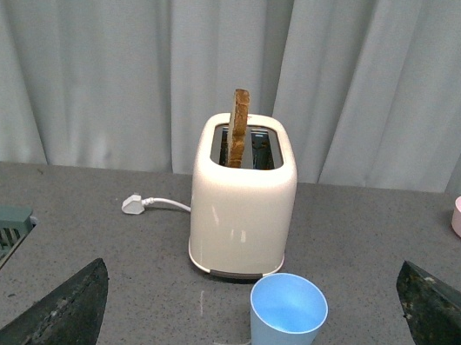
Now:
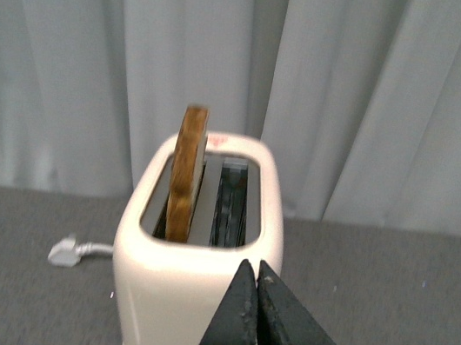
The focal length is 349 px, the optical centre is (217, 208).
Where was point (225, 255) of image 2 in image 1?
[265, 173]
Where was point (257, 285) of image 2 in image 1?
on the gripper
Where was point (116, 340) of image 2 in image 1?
[182, 255]
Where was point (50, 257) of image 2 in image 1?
[124, 207]
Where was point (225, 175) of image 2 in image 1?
[252, 140]
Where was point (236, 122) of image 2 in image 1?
[252, 109]
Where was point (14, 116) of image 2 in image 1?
[85, 108]
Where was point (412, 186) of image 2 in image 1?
[384, 153]
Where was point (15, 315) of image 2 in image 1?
[107, 243]
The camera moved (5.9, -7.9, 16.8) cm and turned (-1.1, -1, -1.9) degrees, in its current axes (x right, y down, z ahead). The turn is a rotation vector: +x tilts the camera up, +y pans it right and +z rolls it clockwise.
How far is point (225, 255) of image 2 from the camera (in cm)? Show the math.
In image 1: (265, 173)
Lens distortion: small
Without the rotation = (265, 173) rotated by (1.1, 1, 1.9) degrees = (273, 168)
Disparity in y = 168 - 255 = -87 px
Pixels from centre = 168 - 208 = -40 px
Depth = (focal length · move down - pixels from centre · move ahead) / disparity = (349 · (-7.9) - (-40) · 16.8) / (-87) = (-2757.1 - (-672)) / (-87) = -2085.1 / (-87) = 24.0 cm
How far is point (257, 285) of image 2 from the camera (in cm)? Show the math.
In image 1: it moves with the camera, so can't triangulate
Depth ≈ 8.7 cm
